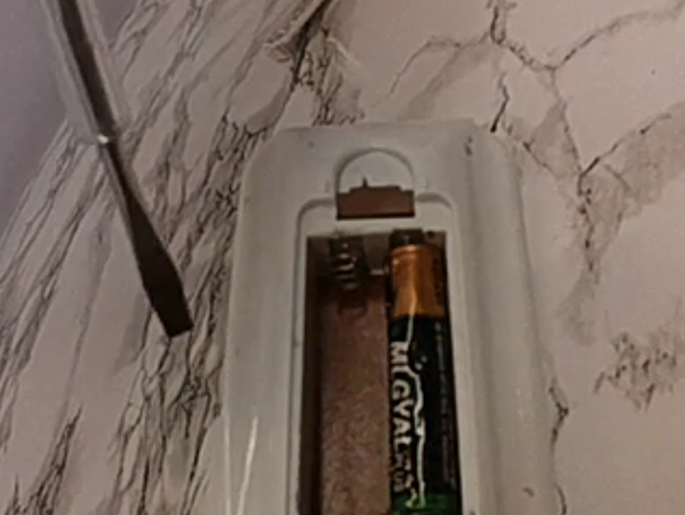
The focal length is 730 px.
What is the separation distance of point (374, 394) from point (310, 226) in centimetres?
2.9

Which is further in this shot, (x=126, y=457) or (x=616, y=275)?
(x=126, y=457)

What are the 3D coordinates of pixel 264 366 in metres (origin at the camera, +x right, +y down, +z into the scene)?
(-0.011, 0.016, 0.105)

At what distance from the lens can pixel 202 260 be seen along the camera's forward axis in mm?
275

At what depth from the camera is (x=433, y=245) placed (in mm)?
115

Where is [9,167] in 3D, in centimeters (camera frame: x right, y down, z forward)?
(-30.9, -8.2, 62.8)

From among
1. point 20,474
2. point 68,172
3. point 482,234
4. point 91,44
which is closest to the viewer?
point 91,44

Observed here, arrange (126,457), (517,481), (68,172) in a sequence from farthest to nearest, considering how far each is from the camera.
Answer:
(68,172), (126,457), (517,481)

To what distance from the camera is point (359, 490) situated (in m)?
0.100

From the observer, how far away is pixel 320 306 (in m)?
0.115

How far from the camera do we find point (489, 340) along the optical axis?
10.6 centimetres

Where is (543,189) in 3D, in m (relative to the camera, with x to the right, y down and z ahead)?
(0.047, -0.016, 0.168)

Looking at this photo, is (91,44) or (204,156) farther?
(204,156)

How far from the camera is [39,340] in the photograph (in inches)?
14.54

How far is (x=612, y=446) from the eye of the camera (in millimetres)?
122

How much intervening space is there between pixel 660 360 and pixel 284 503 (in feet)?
0.243

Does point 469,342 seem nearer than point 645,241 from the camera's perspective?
Yes

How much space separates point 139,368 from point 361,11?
16.9cm

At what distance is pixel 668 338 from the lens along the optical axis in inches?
4.92

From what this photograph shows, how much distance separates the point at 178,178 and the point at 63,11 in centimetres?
27.5

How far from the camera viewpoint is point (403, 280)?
112mm

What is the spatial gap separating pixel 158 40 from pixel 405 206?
45.6cm

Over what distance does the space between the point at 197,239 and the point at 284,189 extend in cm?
17.5
